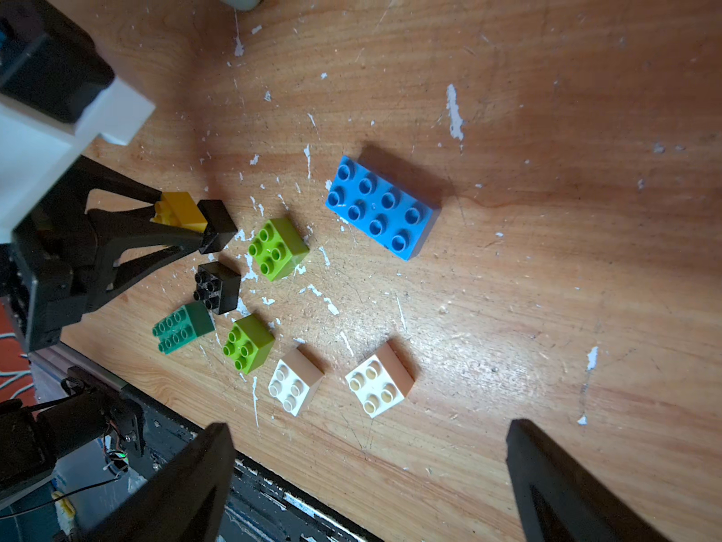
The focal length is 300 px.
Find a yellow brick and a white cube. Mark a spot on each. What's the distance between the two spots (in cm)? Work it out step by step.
Yellow brick: at (178, 211), depth ≈ 23.5 cm
White cube: at (379, 380), depth ≈ 19.5 cm
Offset across the image ≈ 18.8 cm
Depth offset = 23.5 - 19.5 = 4.0 cm
Total distance = sqrt(offset across the image^2 + depth offset^2) = sqrt(18.8^2 + 4.0^2) = 19.2 cm
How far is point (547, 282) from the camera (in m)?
0.159
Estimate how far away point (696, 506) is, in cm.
14.6
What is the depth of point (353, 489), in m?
0.247
